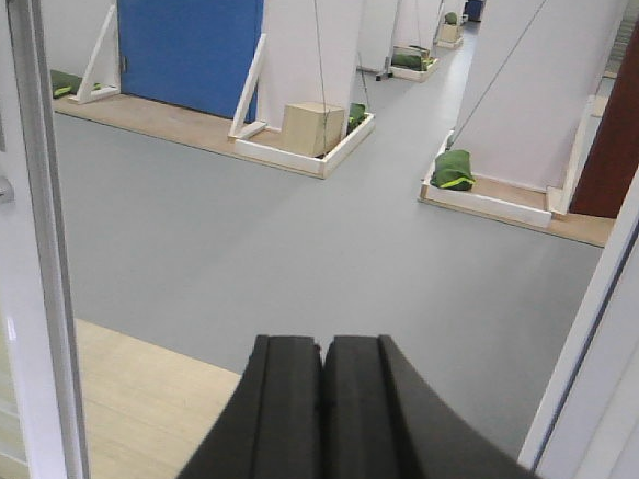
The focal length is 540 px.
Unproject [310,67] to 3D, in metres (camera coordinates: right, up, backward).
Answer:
(-0.053, 1.010, -3.181)

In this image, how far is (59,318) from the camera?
2.377ft

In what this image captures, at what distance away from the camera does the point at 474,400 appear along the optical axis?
5.094 feet

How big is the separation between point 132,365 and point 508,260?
1.576 metres

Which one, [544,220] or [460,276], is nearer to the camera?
[460,276]

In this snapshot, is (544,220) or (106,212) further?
(544,220)

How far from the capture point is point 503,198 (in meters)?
2.886

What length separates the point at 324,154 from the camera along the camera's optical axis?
119.19 inches

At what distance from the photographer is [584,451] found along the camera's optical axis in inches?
22.20

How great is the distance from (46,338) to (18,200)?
190 millimetres

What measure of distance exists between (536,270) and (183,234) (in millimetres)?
1455

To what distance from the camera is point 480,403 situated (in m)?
1.543

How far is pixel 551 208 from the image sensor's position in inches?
109.93

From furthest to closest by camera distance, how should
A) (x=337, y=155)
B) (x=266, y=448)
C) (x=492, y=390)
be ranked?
1. (x=337, y=155)
2. (x=492, y=390)
3. (x=266, y=448)

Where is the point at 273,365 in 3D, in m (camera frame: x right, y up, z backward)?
(-0.008, -0.022, -0.096)

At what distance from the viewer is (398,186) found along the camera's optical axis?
2888 mm

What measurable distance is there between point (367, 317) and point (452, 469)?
5.840ft

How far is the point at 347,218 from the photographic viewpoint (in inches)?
97.05

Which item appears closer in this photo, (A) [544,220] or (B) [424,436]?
(B) [424,436]

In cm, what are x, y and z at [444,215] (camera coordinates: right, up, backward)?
(60.4, 11.8, -264.0)

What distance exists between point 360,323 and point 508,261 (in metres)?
0.867

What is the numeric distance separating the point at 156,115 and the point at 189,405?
8.013ft

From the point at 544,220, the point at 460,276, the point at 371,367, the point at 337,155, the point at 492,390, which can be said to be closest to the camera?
the point at 371,367
